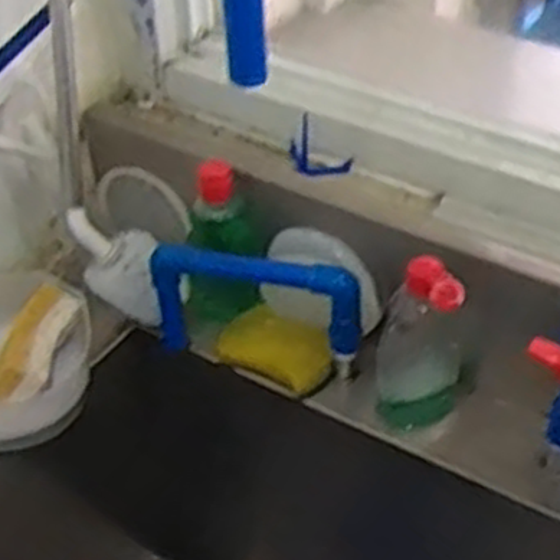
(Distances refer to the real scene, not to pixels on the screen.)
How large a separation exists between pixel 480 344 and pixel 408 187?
0.16m

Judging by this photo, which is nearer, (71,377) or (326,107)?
(71,377)

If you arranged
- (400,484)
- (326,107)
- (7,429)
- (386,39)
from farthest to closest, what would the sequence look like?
1. (400,484)
2. (386,39)
3. (326,107)
4. (7,429)

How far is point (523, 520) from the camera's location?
1343mm

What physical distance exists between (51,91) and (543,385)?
1.581 ft

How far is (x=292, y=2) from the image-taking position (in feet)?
3.64

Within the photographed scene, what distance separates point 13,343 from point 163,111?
0.29 meters

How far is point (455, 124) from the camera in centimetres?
82.3

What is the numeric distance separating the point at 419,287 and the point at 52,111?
0.35 meters

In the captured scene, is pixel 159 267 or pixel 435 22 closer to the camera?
pixel 159 267

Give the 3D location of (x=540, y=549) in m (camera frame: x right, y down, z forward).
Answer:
(0.374, 0.386, 1.357)

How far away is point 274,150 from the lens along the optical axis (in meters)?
0.93

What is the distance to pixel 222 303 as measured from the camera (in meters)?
0.91

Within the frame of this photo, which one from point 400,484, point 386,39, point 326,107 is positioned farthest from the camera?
point 400,484

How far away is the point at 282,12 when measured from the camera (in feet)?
3.63

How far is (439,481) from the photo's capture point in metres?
1.31

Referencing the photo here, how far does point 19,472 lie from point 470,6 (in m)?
0.75

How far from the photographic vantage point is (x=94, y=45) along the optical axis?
2.978ft

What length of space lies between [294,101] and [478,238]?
0.22 metres

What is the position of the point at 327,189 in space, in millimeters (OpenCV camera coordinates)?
(42, -78, 845)

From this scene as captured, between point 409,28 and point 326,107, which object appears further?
point 409,28

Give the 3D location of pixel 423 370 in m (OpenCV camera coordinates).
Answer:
(0.120, 0.075, 0.798)

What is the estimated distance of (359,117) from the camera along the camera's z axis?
85.9 cm
